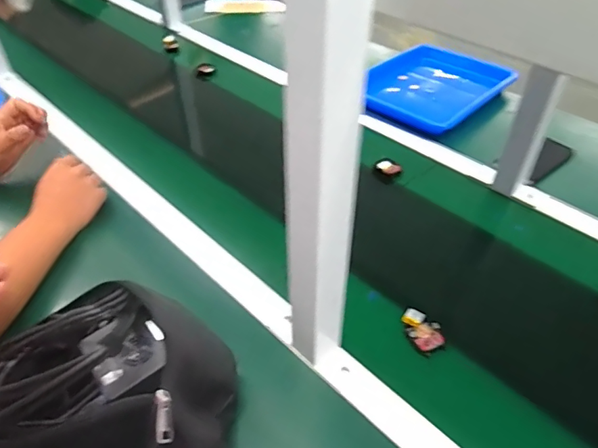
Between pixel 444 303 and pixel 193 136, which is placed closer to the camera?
pixel 444 303

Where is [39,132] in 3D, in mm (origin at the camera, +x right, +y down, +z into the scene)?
(-402, -142, 747)

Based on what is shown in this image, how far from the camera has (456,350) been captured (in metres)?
0.85

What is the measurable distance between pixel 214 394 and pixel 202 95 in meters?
1.14

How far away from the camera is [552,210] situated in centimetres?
70.8

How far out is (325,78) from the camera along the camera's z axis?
0.966 ft

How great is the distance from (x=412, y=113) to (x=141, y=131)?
0.81 meters

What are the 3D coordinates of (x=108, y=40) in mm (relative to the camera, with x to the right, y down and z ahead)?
(-902, -872, 2293)

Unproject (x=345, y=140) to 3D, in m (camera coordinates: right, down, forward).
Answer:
(0.034, -0.060, 0.341)

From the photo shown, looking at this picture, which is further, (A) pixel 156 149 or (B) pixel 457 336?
(A) pixel 156 149

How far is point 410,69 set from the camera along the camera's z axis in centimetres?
106.7

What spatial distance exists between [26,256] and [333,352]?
1.346ft

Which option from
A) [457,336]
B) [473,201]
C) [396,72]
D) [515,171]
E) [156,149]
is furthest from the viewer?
[156,149]

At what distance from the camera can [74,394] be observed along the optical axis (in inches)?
17.16

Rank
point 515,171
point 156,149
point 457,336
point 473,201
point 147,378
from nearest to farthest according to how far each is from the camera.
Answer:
point 147,378
point 515,171
point 473,201
point 457,336
point 156,149

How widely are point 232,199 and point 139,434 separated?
3.973 ft

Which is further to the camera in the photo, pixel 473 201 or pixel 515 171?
pixel 473 201

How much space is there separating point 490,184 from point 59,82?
3.435 ft

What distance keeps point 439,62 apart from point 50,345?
975 millimetres

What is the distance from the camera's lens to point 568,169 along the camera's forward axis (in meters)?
0.87

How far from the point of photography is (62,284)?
0.62 m

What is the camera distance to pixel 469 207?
30.61 inches

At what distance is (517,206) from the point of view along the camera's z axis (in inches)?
28.91
